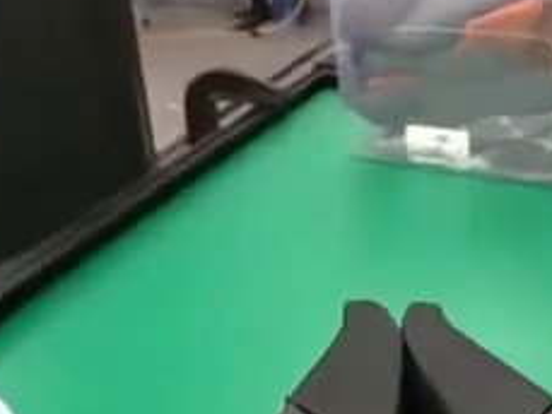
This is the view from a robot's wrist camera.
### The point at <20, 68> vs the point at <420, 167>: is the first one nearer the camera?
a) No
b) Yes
a

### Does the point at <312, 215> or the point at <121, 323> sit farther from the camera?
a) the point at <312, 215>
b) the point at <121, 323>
a

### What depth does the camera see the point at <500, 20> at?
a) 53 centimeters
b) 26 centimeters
a

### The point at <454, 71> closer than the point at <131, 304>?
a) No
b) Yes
a

